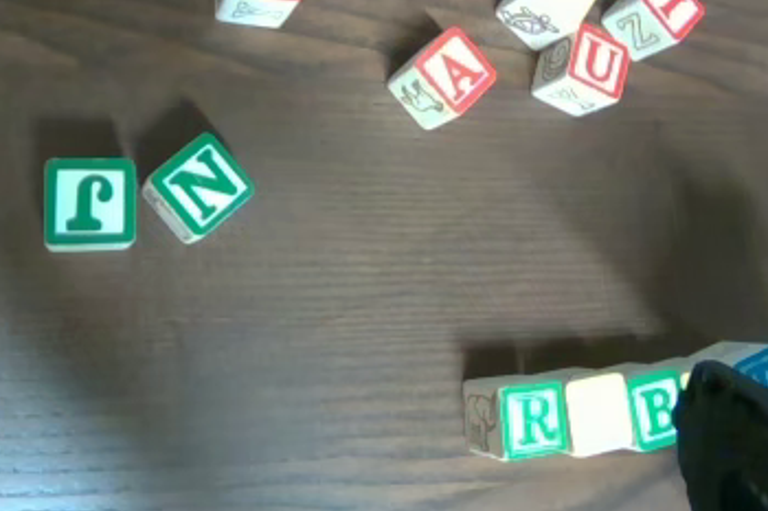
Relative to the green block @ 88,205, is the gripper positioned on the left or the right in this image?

right

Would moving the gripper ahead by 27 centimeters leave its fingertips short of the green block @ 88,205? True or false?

false

